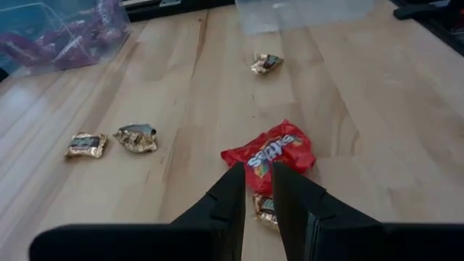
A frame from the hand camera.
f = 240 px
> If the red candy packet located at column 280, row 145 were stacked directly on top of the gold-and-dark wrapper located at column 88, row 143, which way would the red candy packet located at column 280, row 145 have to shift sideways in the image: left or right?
left
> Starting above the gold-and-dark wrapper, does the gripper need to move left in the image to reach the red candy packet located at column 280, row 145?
no
